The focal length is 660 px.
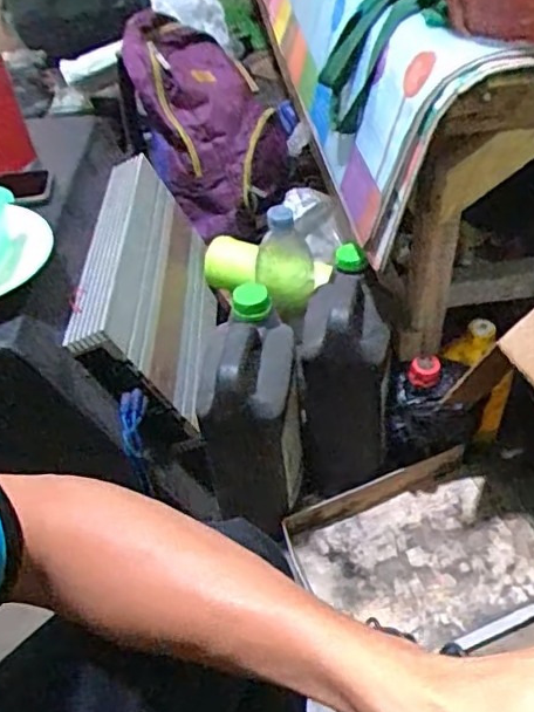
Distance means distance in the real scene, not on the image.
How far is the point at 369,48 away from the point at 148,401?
502 millimetres

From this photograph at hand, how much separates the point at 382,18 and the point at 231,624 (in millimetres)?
705

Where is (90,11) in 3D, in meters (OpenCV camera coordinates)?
(-0.628, -1.238, 2.460)

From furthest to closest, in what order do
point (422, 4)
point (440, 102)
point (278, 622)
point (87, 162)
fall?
1. point (87, 162)
2. point (422, 4)
3. point (440, 102)
4. point (278, 622)

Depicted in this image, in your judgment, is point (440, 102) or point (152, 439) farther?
point (152, 439)

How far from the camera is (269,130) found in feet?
4.492

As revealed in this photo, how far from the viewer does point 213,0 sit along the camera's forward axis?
78.28 inches

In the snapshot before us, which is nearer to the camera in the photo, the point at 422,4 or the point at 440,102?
the point at 440,102

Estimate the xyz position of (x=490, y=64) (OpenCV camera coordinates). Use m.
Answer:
(0.211, -0.275, 0.618)

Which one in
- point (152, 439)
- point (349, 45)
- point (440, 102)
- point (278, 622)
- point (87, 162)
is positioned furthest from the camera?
point (87, 162)

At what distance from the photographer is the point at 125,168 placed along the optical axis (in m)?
1.047

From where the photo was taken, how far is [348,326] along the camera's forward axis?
2.651ft

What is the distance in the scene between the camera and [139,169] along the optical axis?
3.535 ft

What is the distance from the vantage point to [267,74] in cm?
247.3

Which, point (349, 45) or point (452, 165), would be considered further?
point (349, 45)

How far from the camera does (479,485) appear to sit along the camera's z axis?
3.157 feet

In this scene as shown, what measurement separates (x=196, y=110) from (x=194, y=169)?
10.1 centimetres

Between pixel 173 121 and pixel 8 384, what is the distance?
634mm

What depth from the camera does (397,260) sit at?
3.289ft

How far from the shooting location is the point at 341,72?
0.827m

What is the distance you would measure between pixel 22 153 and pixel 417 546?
0.806 metres

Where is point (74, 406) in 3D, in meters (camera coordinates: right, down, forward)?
(-0.222, 0.060, 0.782)

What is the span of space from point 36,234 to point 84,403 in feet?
0.672
